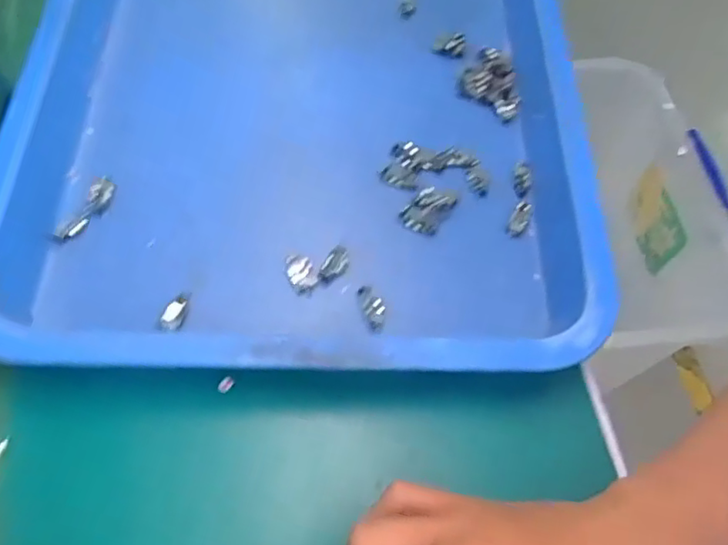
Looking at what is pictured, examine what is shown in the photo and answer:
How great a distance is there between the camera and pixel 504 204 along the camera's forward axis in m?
0.385

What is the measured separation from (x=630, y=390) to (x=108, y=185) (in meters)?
1.075

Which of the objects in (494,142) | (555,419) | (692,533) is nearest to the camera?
(692,533)

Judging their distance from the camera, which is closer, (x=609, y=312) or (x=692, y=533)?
(x=692, y=533)

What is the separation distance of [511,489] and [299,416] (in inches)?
5.23

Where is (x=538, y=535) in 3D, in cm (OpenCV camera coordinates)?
(7.3, 11.0, 25.0)

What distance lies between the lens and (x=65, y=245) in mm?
364

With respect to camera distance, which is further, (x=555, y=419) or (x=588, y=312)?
(x=555, y=419)

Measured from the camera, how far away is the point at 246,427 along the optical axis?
0.351 m

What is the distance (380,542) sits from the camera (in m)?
0.252

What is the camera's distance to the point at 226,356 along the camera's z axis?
29.4 cm

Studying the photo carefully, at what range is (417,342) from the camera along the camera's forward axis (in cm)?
30.0

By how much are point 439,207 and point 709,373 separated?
0.996 m

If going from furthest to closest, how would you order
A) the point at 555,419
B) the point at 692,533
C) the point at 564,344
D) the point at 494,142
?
the point at 494,142 → the point at 555,419 → the point at 564,344 → the point at 692,533

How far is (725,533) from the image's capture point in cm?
26.2

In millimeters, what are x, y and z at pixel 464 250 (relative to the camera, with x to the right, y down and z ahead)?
(61, -13, 372)

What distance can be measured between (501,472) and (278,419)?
13.5 centimetres

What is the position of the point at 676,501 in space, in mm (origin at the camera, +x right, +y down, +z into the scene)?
(141, 104, 269)

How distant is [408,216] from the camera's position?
374 millimetres

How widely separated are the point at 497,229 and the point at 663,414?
957 mm

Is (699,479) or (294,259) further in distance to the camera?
(294,259)

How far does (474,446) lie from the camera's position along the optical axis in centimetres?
36.0

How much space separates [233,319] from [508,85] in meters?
0.248
